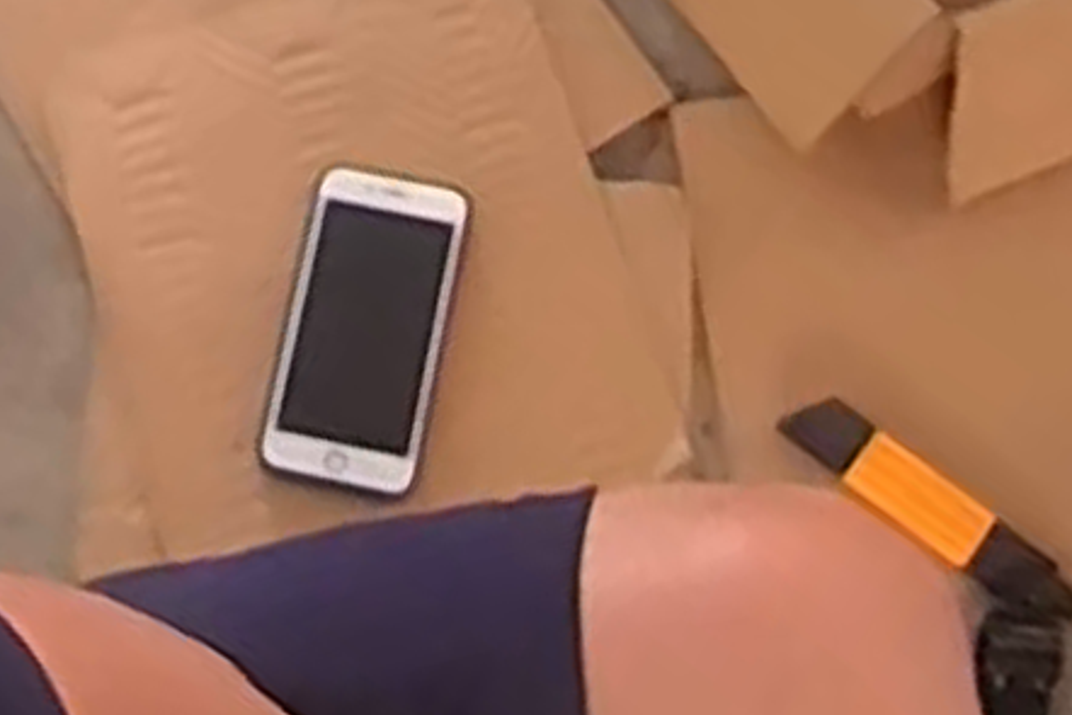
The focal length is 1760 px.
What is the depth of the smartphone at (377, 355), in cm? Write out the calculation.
Opposite edges: (394, 175), (332, 491)
Real size across the view ~ 15.8 cm
Size in pixels = sqrt((394 - 332)**2 + (491 - 175)**2) = 322 px
Distance from the camera = focal length * real size / size in pixels = 1760 * 15.8 / 322 = 86.4 cm
